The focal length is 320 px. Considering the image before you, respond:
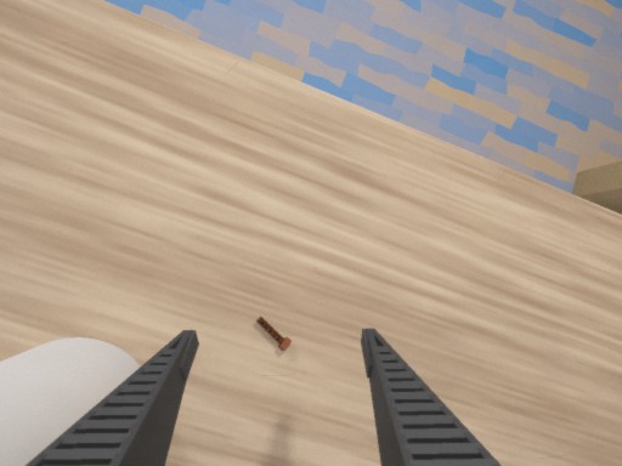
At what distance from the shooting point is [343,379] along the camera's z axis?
0.18 meters

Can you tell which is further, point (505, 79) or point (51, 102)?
point (505, 79)

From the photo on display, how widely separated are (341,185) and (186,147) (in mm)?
88

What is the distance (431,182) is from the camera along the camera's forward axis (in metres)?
0.19

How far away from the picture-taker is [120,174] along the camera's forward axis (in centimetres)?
16.7

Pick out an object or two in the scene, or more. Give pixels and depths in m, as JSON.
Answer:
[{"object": "bolt", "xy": [275, 334], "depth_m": 0.168}]

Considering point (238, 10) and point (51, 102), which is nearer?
point (51, 102)

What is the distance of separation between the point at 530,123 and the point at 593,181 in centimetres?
24.9

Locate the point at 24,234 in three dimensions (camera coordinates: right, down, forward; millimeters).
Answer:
(-142, 1, 158)

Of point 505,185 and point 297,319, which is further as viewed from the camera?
point 505,185

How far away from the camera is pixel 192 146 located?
173 millimetres

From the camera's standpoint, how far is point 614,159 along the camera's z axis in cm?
103.4

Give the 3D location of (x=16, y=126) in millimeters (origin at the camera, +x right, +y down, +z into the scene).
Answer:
(-149, -54, 161)

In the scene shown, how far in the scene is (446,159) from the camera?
0.635 feet

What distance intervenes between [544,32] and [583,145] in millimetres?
385

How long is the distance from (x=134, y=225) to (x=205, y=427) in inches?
4.38

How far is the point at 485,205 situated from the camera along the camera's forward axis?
7.69 inches

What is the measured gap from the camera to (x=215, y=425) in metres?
0.17
